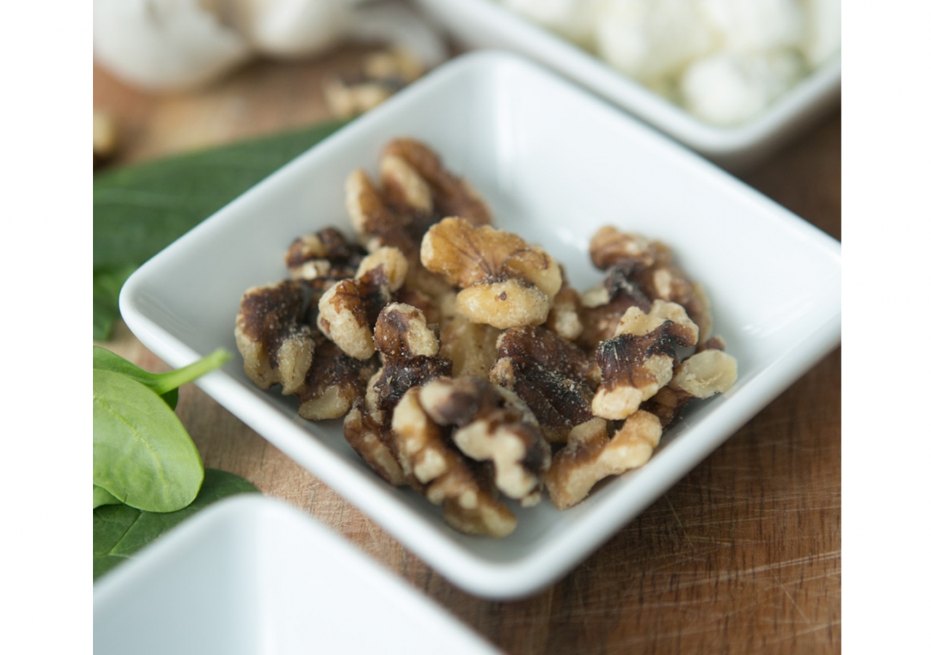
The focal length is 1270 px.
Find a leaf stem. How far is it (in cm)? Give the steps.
Position in the image: (190, 372)
Opposite edges: (152, 389), (229, 353)
Size in the image = √((229 − 152)² + (389 − 353)²) = 85 px
Real size ≈ 1.4 cm
Distance from the camera = focal length × real size / size in the image = 1270 × 1.4 / 85 = 20.9 cm
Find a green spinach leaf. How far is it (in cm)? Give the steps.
Position in the image: (174, 203)
Opposite edges: (94, 259), (340, 121)
Size in the image = √((340 − 94)² + (259 − 121)²) = 282 px
Real size ≈ 6.3 cm
Distance from the camera = focal length × real size / size in the image = 1270 × 6.3 / 282 = 28.4 cm
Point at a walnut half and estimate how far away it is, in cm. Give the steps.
Position in the image: (445, 473)
Opposite edges: (395, 408), (495, 535)
Size in the image = √((495 − 395)² + (535 − 408)²) = 162 px
Real size ≈ 2.7 cm
Distance from the camera = focal length × real size / size in the image = 1270 × 2.7 / 162 = 21.2 cm
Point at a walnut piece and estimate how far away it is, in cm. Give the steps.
Position in the image: (393, 383)
Opposite edges: (371, 465), (415, 308)
Size in the image = √((415 − 371)² + (465 − 308)²) = 163 px
Real size ≈ 2.8 cm
Distance from the camera = focal length × real size / size in the image = 1270 × 2.8 / 163 = 21.8 cm
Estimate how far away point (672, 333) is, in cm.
22.6
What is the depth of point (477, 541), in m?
0.212
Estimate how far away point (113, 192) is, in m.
0.284
